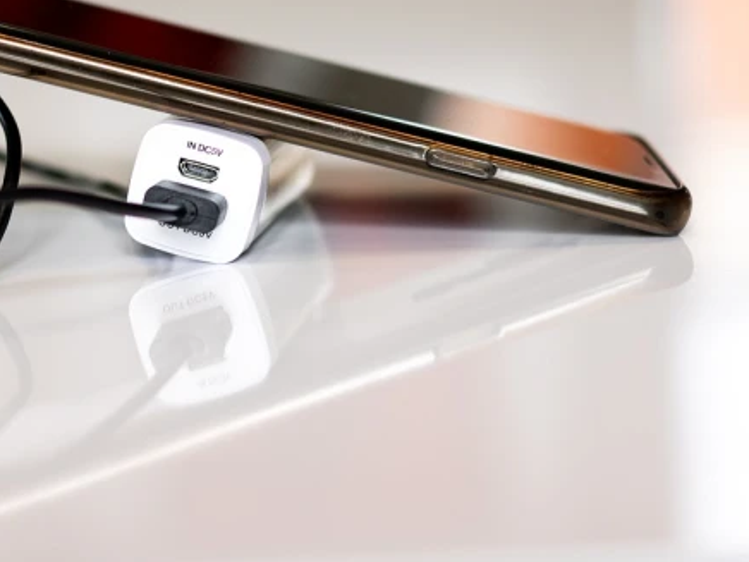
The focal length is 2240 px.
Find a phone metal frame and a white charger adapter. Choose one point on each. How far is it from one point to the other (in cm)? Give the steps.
Phone metal frame: at (301, 126), depth ≈ 42.2 cm
White charger adapter: at (213, 188), depth ≈ 43.3 cm
Gap across the image ≈ 2.0 cm
Depth gap = 43.3 − 42.2 = 1.1 cm
Total distance = √(gap across the image² + depth gap²) = √(2.0² + 1.1²) = 2.3 cm
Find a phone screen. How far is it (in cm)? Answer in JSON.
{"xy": [294, 79], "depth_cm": 43.6}
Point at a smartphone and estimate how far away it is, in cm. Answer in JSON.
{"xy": [301, 102], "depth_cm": 42.3}
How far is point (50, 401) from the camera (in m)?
0.384
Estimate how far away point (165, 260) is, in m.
0.442
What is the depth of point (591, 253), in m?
0.443
